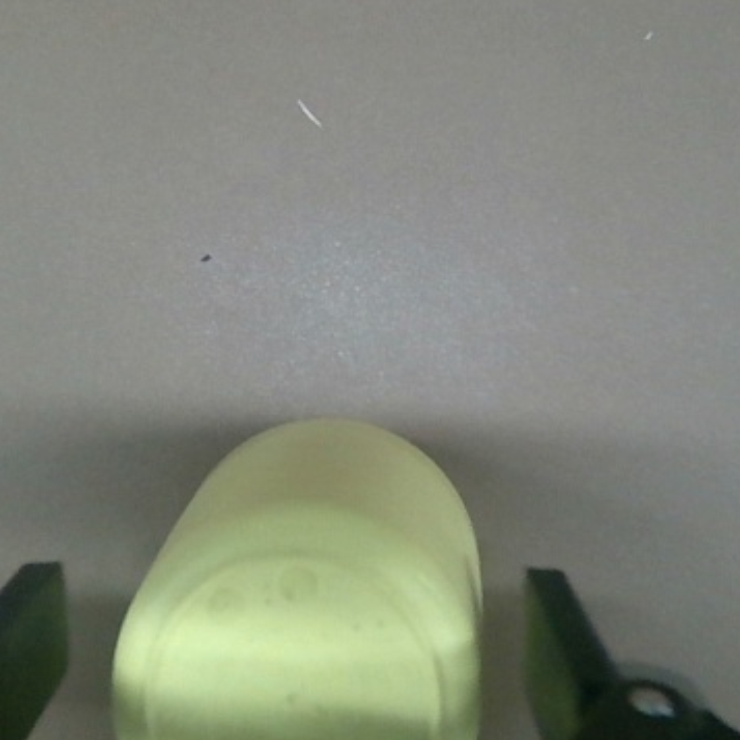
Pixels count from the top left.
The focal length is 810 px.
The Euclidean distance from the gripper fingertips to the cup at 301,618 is 4.8 centimeters.
